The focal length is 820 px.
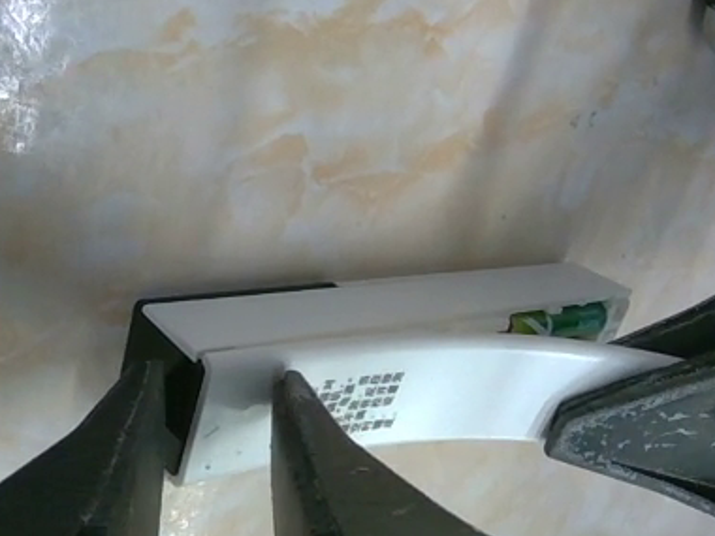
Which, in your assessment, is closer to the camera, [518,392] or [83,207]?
[83,207]

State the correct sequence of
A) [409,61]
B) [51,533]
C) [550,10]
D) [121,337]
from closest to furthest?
[51,533], [121,337], [409,61], [550,10]

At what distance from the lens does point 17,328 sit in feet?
0.444

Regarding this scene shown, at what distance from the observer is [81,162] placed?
13.0 centimetres

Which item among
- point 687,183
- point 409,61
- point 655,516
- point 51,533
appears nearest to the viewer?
point 51,533

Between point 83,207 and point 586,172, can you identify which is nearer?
point 83,207

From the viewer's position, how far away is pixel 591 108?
23.0 cm

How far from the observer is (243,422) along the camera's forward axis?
15.0cm

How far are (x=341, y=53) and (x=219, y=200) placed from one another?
37 mm

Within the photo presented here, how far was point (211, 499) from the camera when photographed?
19.4cm

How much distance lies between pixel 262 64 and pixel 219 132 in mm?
14

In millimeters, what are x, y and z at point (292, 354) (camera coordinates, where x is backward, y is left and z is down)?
(-150, 12, 16)

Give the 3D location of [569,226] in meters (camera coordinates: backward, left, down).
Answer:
(-0.251, -0.060, -0.012)

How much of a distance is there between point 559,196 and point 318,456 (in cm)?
15.8

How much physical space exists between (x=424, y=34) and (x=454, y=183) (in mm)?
42

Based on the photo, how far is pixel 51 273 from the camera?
0.135 m

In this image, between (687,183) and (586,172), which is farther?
(687,183)

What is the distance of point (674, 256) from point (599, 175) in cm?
7.9

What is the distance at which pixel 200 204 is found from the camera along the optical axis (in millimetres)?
152

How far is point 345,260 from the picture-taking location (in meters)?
0.189

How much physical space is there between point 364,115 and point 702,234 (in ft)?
0.638

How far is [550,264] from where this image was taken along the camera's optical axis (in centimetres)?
24.3

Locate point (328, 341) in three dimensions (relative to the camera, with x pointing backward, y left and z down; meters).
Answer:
(-0.157, 0.006, 0.014)
